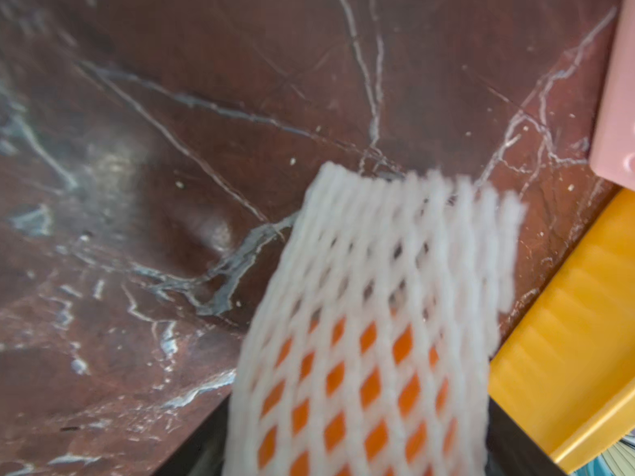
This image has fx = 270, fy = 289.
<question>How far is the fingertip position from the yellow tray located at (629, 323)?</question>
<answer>Roughly 144 mm.</answer>
